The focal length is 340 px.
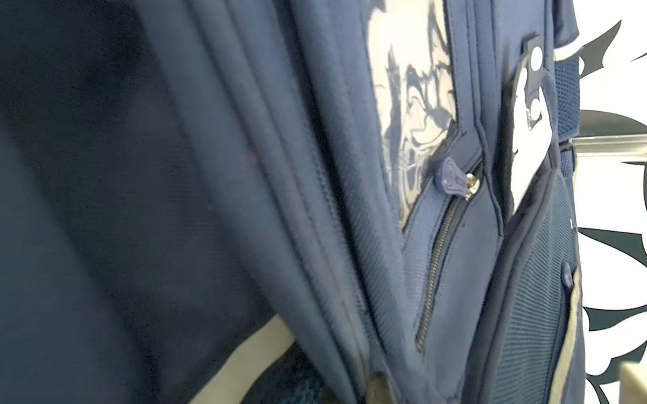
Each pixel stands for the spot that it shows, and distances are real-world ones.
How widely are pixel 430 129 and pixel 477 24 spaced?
6.4cm

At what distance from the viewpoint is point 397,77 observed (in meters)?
0.11

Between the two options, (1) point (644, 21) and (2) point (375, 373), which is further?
(1) point (644, 21)

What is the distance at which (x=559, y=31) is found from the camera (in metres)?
0.25

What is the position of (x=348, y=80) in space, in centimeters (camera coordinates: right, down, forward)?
(0.6, -2.3, 6.9)

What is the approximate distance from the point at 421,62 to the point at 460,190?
0.05 m

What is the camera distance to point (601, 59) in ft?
1.37

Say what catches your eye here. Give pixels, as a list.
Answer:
- bag (460,254)

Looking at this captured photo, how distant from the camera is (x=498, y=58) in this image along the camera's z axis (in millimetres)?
162

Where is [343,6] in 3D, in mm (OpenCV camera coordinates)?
(4, -35, 65)

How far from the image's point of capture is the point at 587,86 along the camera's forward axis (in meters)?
0.48

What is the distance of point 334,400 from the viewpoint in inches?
3.20

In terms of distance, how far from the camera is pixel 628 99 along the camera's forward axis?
1.593 ft

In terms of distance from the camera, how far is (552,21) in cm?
23.8

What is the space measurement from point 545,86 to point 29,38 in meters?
0.27

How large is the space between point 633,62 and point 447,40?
46.2 cm

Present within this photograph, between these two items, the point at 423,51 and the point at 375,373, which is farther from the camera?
the point at 423,51
